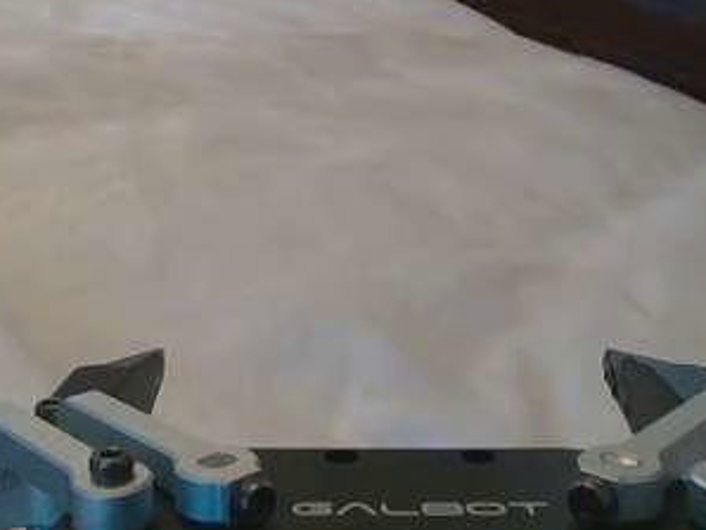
From the viewpoint of this shot, is point column 565, row 341 under 90 cm away? Answer yes or no.
=> yes
Say the depth of point column 361, row 185. I need it in cm.
=> 62
Compare the depth of point column 17, row 251 and point column 238, row 178. Which is farther?
=> point column 238, row 178
In this picture, how far from the camera is point column 356, row 39? I need it in cm.
=> 99
In three-dimensional space, how far apart are point column 437, row 223 and point column 565, row 341? I need it in cm.
=> 13
How far is point column 441, row 415 from me, looking through this camera? I need it in cm.
=> 42
